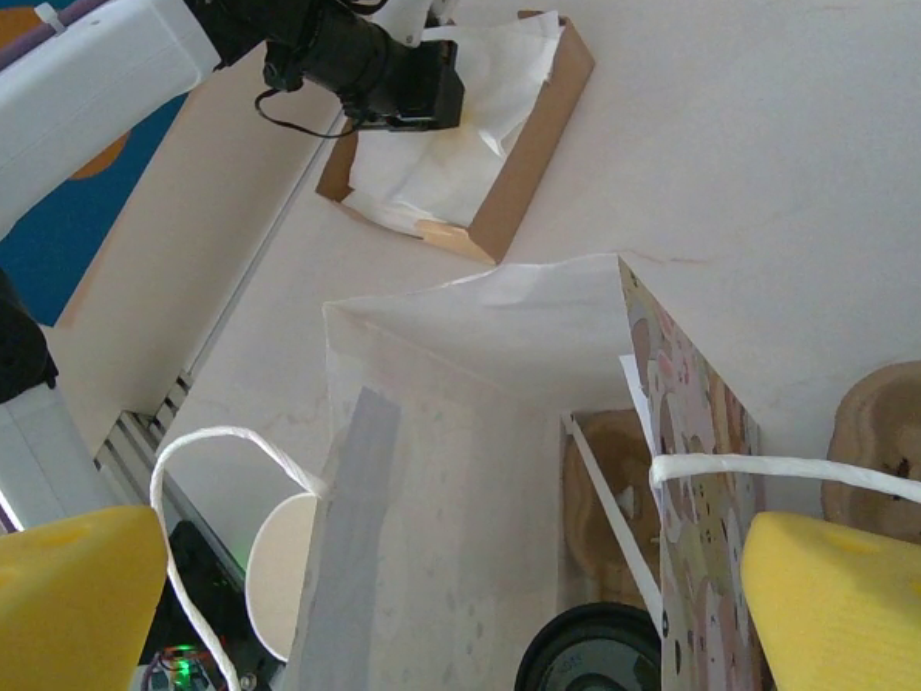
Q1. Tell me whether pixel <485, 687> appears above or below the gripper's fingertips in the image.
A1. Below.

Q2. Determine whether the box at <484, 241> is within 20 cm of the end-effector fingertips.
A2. No.

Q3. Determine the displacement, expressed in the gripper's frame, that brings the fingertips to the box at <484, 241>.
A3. 2.7 cm to the right; 9.6 cm down; 40.8 cm forward.

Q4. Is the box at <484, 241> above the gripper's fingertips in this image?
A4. Yes.

